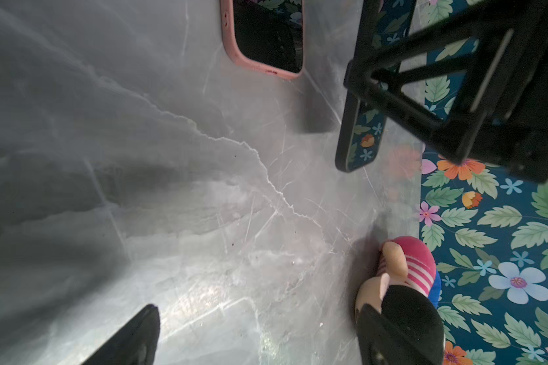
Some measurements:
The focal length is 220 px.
If this photo were mirrored left to right, would the held phone end up on the left half?
Answer:
yes
To keep the held phone in the shot while discarding one half, right or left, which half goes?
Answer:
left
